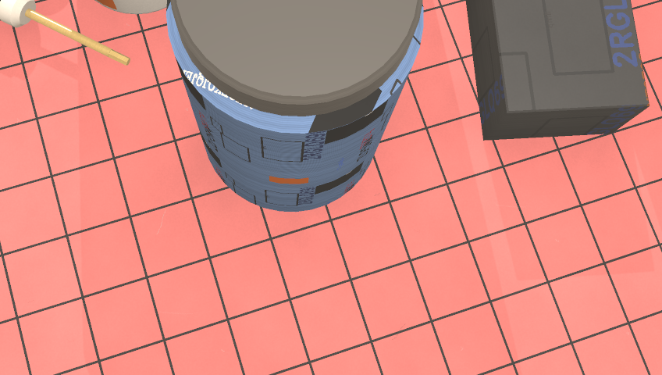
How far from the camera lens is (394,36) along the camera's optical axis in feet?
0.795

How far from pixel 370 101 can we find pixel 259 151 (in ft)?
0.162

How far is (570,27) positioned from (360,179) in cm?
12.4

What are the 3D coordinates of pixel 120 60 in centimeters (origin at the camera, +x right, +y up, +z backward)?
(-10.5, 6.3, -38.3)

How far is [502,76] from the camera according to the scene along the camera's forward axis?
1.180 feet

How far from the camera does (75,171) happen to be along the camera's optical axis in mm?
380

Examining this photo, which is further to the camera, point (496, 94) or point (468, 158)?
point (468, 158)

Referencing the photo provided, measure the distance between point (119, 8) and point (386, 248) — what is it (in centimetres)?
18.2

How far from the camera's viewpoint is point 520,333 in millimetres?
376

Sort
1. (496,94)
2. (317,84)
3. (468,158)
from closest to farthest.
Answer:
(317,84), (496,94), (468,158)

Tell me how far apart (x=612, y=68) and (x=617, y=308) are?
118mm

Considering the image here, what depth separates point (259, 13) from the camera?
0.791 feet

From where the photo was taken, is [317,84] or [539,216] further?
[539,216]

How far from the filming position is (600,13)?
1.214 feet

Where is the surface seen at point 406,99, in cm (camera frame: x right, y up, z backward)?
(3.9, 4.6, -40.0)

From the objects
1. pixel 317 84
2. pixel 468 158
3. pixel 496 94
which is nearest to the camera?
pixel 317 84

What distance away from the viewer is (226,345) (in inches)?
14.37

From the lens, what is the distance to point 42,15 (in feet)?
1.265

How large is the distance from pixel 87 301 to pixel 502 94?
219 mm

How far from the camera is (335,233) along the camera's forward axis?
0.381 metres

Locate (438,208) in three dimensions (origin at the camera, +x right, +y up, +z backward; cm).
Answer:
(5.4, -1.0, -38.8)

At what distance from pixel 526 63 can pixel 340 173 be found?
0.109m

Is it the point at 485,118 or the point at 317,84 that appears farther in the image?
the point at 485,118
